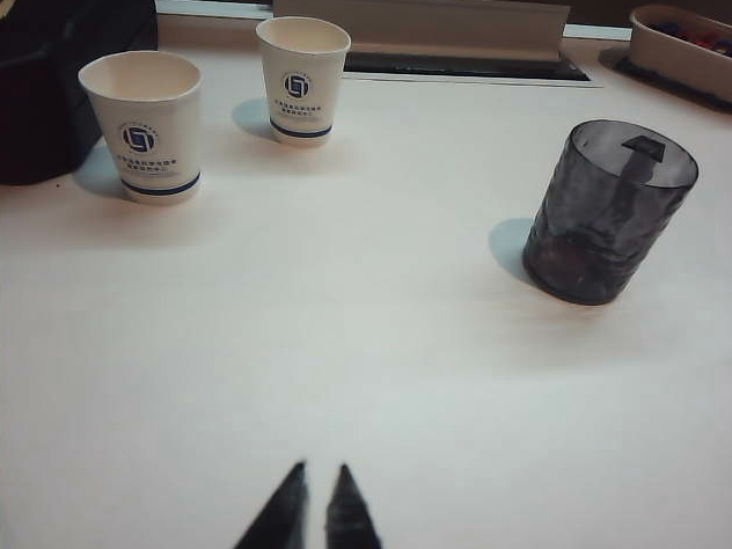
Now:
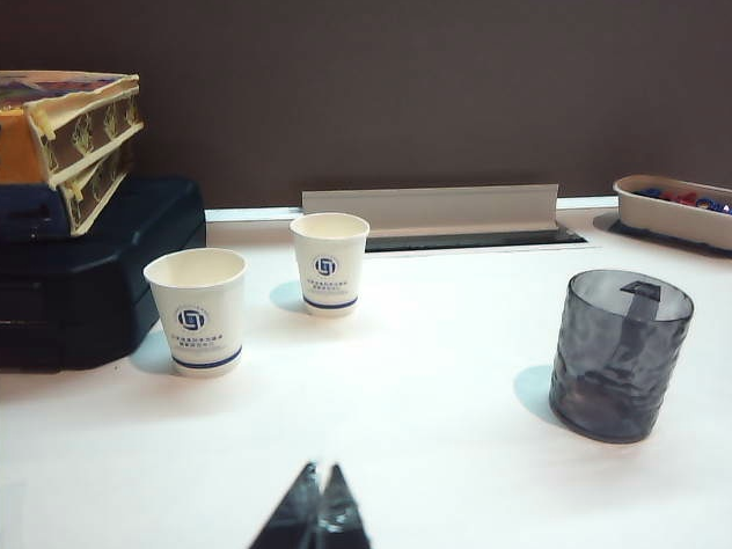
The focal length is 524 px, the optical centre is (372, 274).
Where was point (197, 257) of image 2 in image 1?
[142, 63]
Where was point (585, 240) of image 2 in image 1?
[587, 77]
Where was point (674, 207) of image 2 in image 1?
[690, 49]
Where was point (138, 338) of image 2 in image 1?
[81, 153]
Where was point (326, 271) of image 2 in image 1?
[297, 92]
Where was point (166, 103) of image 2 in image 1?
out of view
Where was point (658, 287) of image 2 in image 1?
[662, 146]
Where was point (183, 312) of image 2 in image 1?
[128, 129]
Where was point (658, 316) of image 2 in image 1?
[655, 180]
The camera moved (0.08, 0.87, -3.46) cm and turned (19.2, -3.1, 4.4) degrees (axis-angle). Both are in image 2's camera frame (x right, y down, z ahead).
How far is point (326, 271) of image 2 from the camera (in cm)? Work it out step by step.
Match in image 1: (297, 92)
Lens distortion: small
Corrected for the turn = (297, 92) rotated by (-19.2, 3.1, -4.4) degrees = (323, 280)
Disparity in y = 280 - 271 = 9 px, too small to triangulate
Depth ≈ 48.1 cm
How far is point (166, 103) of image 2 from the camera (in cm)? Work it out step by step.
Match in image 1: out of view, so can't triangulate
Depth ≈ 66.0 cm
